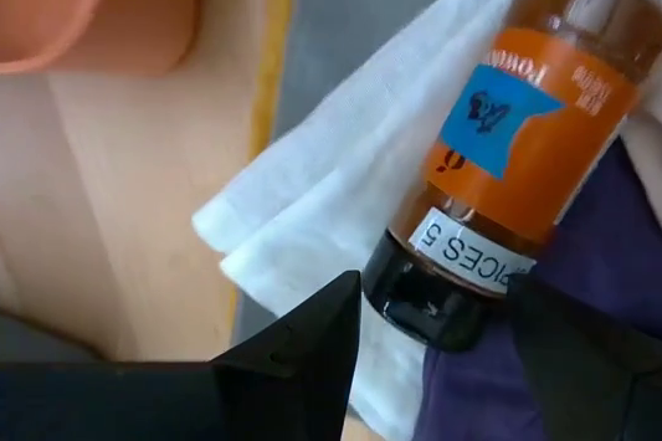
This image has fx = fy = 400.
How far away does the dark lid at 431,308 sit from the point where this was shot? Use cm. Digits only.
11.3
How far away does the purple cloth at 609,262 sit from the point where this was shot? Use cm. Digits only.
13.4
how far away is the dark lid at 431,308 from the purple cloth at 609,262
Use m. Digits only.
0.067
